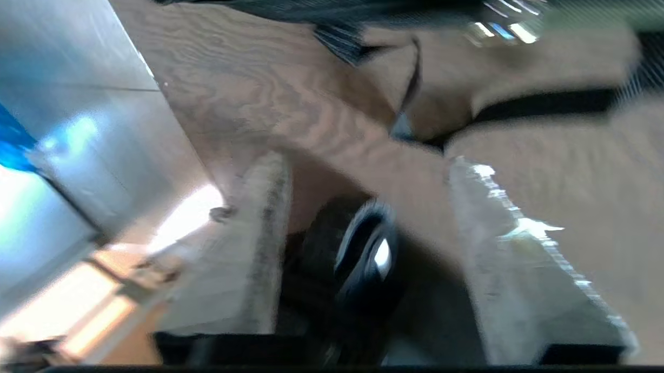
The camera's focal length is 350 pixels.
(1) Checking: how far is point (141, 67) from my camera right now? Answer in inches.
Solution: 23.4 in from the camera.
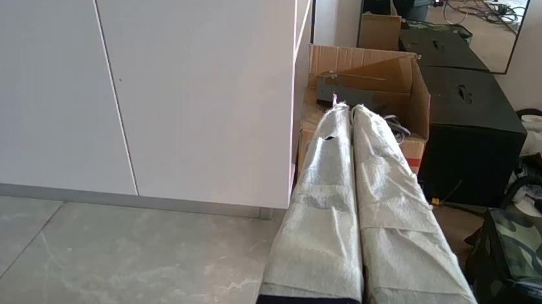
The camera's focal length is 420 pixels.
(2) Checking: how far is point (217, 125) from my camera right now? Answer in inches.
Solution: 34.1 in from the camera.
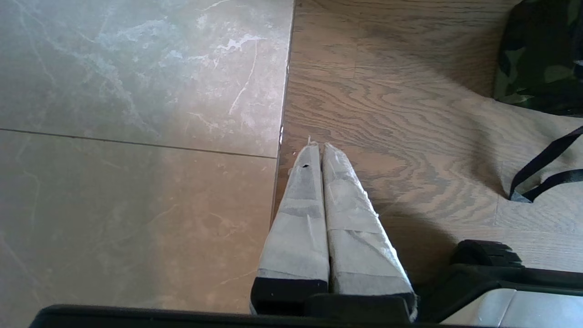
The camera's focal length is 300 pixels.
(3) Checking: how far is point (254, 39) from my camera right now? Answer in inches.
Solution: 22.9 in from the camera.
